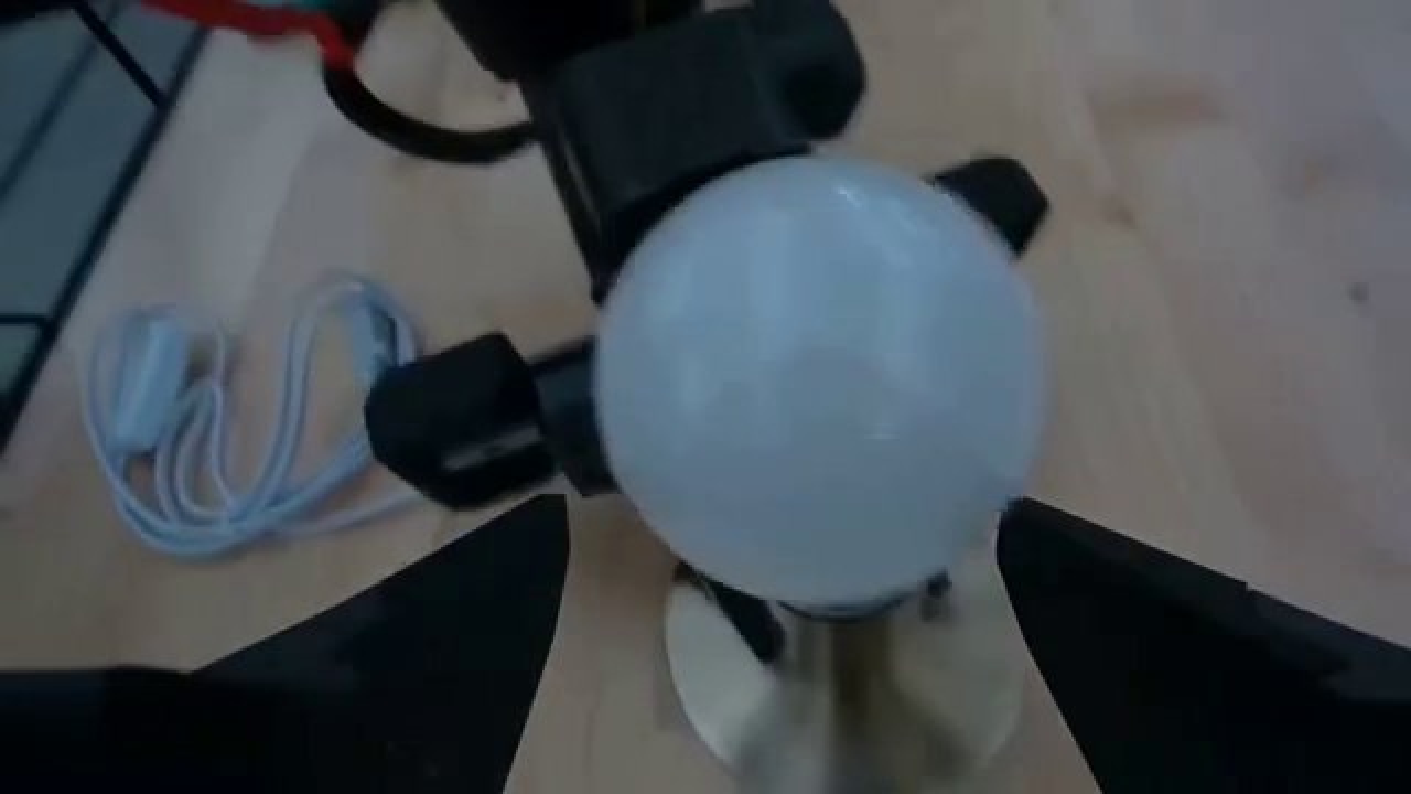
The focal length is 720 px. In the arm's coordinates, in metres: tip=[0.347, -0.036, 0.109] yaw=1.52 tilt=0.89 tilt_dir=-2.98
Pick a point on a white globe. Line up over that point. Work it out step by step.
White globe: pixel (816, 409)
Spot straight below the gripper: (779, 522)
Error right in the picture ≈ 0.009 m
Error up in the picture ≈ 0.007 m
Picture right, in the arm's axes = (cos(yaw), sin(yaw)) = (cos(1.52), sin(1.52)) = (0.051, 0.999)
Picture up, in the arm's axes = (-sin(yaw), cos(yaw)) = (-0.999, 0.051)
Move = error right × picture right + error up × picture up = 0.009 × (0.051, 0.999) + 0.007 × (-0.999, 0.051) = (-0.007, 0.009) m
Target = tip + move = (0.347, -0.036) + (-0.007, 0.009) = (0.340, -0.027) m
Distance to move = √((-0.007)² + 0.009²) = 0.011 m
Lined up before the move (within 0.02 m)? 0.011 < 0.02, so yes
